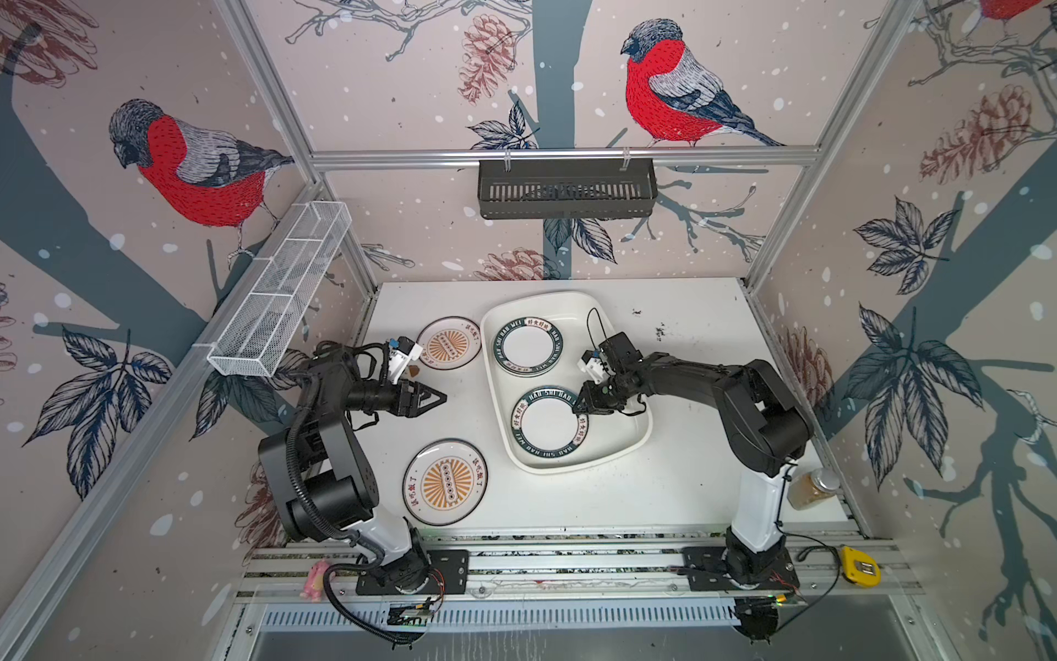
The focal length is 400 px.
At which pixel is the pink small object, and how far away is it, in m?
(313, 588), 0.712 m
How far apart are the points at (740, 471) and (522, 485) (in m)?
0.449
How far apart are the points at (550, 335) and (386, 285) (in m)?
0.550
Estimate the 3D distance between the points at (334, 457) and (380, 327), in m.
0.693
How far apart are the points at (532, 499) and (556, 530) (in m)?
0.076
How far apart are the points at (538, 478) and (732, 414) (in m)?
0.478
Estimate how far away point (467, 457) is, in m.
0.887
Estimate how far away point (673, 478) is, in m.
0.865
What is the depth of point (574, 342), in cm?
107.5
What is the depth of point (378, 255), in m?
1.207
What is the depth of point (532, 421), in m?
0.931
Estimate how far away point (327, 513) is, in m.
0.451
